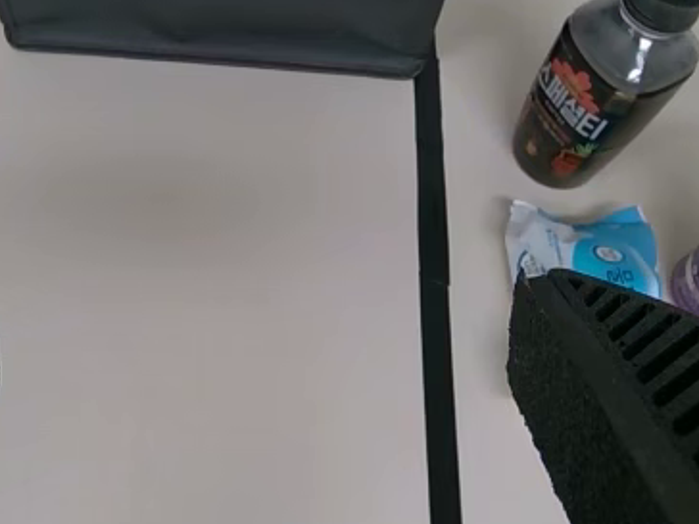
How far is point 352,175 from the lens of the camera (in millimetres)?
504

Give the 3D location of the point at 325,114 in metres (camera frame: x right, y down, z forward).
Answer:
(-0.017, -0.102, 0.521)

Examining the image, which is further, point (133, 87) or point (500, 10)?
point (500, 10)

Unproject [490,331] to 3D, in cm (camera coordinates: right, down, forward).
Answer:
(8.6, 4.2, 47.1)

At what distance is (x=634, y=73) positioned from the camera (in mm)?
411

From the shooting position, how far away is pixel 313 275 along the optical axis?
1.548 ft

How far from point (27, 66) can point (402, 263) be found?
29.2cm

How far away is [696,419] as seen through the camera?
8.2cm

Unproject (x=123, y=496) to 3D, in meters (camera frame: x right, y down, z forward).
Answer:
(-0.123, 0.127, 0.406)

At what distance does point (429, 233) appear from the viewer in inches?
19.44

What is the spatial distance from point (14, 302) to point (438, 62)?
1.096 ft

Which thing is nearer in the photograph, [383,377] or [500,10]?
[383,377]

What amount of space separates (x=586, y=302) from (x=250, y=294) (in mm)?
369

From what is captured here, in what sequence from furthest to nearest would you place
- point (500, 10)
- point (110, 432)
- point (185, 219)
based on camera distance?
point (500, 10), point (185, 219), point (110, 432)

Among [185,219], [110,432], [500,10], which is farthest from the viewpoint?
[500,10]

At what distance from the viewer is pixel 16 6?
1.581 feet

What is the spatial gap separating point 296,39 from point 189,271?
7.01 inches

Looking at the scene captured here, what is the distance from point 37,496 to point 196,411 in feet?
0.314

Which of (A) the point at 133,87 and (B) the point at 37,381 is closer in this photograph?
(B) the point at 37,381

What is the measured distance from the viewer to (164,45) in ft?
1.687

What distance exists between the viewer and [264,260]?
472 millimetres

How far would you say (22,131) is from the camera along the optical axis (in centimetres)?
48.8

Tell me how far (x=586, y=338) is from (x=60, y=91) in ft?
1.589
